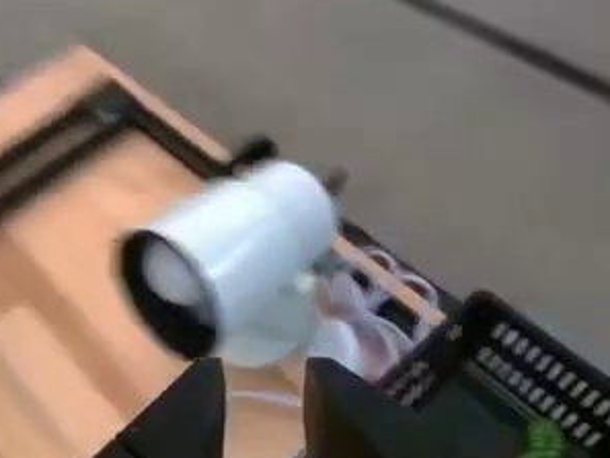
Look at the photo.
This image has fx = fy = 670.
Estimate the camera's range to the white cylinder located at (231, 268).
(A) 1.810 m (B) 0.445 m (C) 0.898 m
B
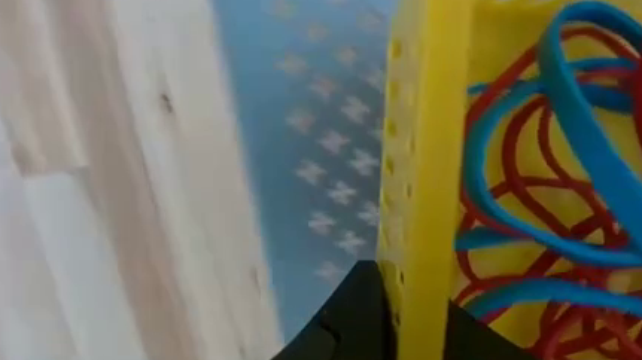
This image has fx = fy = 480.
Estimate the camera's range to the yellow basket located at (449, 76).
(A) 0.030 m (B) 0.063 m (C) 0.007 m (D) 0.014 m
B
